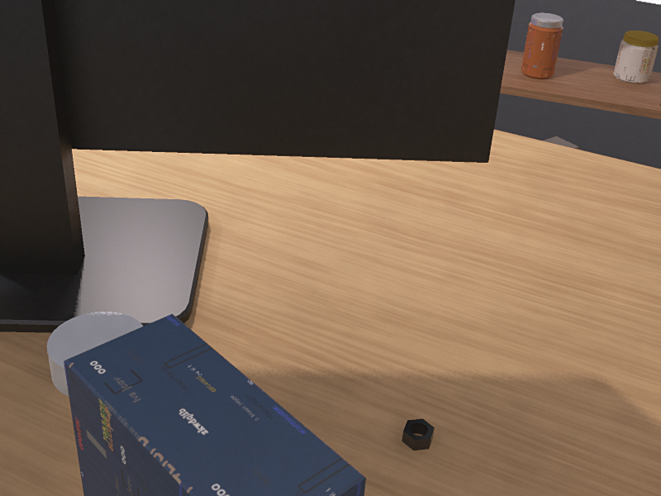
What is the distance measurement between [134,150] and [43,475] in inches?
8.79

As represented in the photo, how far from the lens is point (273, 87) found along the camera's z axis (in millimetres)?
548

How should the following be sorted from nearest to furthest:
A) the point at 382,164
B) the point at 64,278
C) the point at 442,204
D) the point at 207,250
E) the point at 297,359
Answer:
the point at 297,359, the point at 64,278, the point at 207,250, the point at 442,204, the point at 382,164

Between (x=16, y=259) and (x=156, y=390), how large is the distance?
1.226ft

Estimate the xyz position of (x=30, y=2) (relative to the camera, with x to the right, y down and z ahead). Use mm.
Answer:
(-174, -142, 489)

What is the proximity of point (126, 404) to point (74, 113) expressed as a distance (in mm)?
356

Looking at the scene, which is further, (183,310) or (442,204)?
(442,204)

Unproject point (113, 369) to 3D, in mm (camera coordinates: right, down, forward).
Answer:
(-65, 37, 255)

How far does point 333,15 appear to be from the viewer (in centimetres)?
52.4

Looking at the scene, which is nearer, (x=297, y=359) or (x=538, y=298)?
(x=297, y=359)

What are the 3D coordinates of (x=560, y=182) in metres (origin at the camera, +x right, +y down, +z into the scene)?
(0.210, -0.060, 0.771)

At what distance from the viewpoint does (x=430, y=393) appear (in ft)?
1.70

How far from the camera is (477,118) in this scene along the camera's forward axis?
1.850 ft

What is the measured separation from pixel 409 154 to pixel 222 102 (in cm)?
13.0

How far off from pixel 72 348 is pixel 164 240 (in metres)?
0.15

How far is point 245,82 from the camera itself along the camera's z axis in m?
0.55

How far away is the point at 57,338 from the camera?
510 millimetres

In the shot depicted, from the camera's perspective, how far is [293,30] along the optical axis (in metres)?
0.53

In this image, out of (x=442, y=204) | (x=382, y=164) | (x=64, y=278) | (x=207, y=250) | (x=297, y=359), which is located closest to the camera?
(x=297, y=359)

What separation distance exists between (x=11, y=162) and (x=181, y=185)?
0.664 feet

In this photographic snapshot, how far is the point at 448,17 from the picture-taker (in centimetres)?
52.7

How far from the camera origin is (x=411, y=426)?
484mm

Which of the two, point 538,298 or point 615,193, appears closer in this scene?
point 538,298
